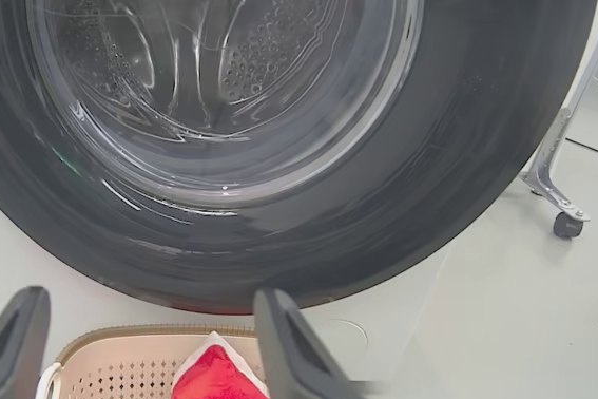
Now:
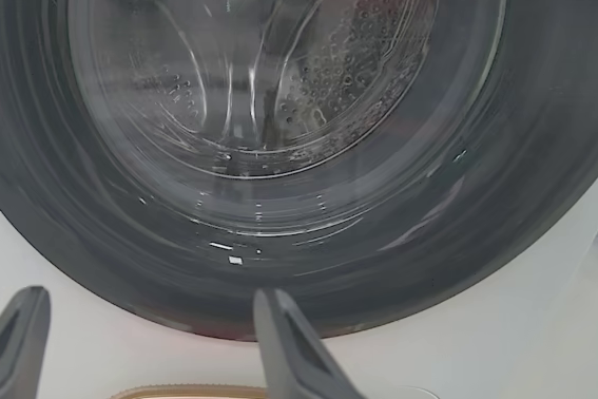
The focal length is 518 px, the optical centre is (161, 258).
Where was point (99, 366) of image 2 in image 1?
[68, 317]
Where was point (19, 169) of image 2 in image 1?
out of view
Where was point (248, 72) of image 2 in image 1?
[192, 49]
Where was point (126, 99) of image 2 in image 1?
[84, 71]
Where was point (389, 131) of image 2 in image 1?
[311, 96]
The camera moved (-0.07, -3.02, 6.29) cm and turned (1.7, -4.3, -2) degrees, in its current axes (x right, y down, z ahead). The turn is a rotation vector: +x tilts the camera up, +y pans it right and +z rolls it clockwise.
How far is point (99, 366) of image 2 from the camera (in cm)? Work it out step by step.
In image 1: (68, 317)
Lens distortion: small
Corrected for the turn = (68, 317) rotated by (-1.7, 4.3, 2) degrees = (105, 329)
Parallax in y = 329 - 366 = -37 px
Pixels from centre = 329 - 258 = 71 px
Depth = (focal length * move down - pixels from centre * move ahead) / parallax = (518 * (-3.02) - 71 * 6.29) / (-37) = (-1564.36 - 446.59) / (-37) = -2010.95 / (-37) = 54.4 cm
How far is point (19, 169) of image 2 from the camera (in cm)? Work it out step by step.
In image 1: out of view, so can't triangulate
Estimated depth ≈ 38.4 cm
